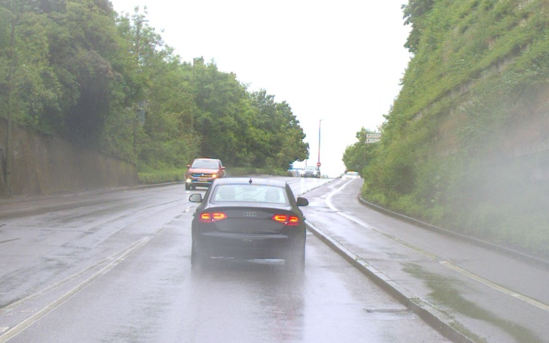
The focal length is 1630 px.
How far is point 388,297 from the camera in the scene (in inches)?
798

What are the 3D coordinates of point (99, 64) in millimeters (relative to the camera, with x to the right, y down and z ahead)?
(-6452, -3924, 60192)

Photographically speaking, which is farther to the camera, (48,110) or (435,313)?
(48,110)

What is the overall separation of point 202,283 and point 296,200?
2.72m

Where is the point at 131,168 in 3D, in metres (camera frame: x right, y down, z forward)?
(-6.44, -0.13, 73.08)

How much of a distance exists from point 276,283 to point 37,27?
34.8 meters

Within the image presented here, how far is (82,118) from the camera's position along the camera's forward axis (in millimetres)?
65951

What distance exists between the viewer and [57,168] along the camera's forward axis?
186ft

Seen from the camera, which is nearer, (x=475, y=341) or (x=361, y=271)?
(x=475, y=341)

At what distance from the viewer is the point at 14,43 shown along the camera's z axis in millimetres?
52367

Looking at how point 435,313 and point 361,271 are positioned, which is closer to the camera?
point 435,313

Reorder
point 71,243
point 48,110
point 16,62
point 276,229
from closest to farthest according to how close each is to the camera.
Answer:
point 276,229 < point 71,243 < point 16,62 < point 48,110

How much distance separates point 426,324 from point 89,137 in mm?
48295

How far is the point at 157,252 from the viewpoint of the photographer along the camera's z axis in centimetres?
2786

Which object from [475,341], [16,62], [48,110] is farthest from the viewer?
[48,110]

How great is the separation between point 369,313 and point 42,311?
350 cm

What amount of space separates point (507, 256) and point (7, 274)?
29.5ft

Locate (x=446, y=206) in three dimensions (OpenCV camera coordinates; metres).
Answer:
(4.29, 0.87, 40.80)

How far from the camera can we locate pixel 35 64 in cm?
5209

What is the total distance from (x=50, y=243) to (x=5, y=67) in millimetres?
19102

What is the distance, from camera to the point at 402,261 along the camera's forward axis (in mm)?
25636

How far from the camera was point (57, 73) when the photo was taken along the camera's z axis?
5736 centimetres

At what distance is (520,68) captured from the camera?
3815 centimetres
